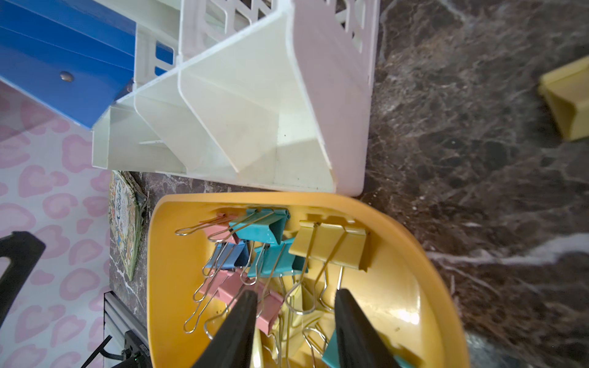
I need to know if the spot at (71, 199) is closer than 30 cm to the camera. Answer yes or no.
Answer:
No.
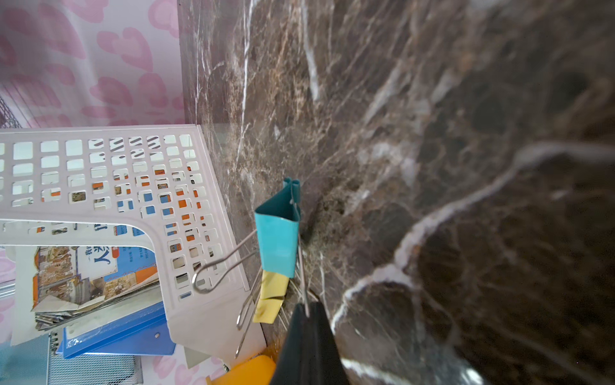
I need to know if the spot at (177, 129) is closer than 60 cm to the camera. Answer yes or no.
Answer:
Yes.
